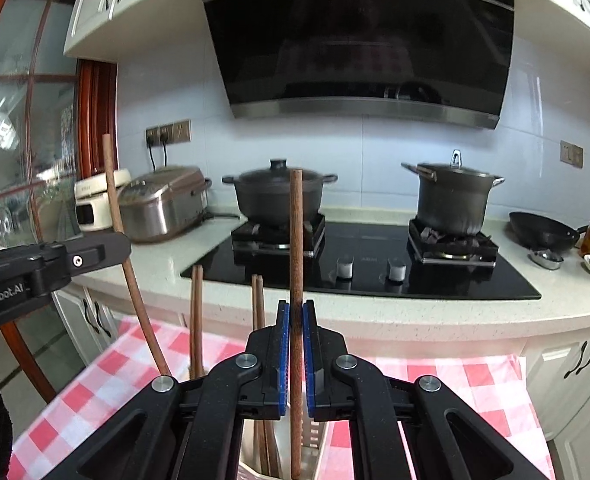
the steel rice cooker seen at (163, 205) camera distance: 721 mm
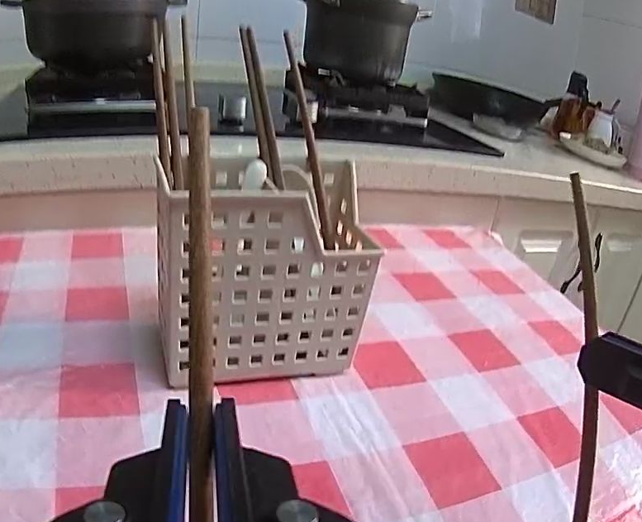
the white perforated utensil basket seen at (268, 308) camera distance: 332 mm
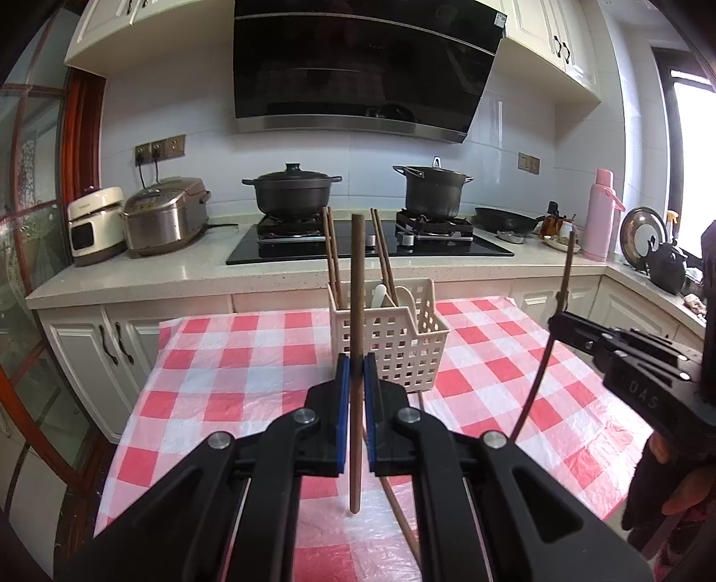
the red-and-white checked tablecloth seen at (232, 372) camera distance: 402 mm
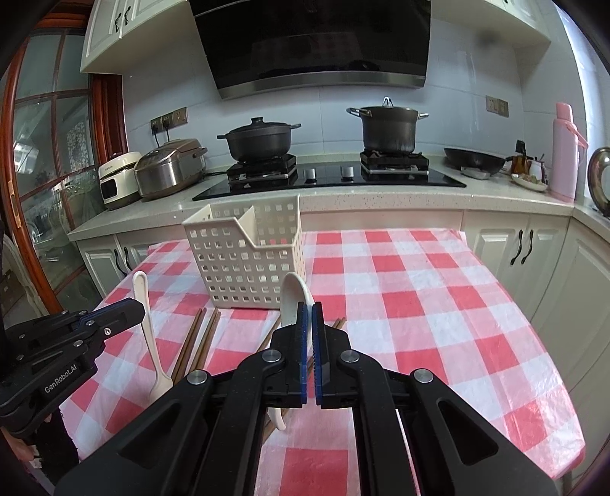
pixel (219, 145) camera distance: 1033 mm
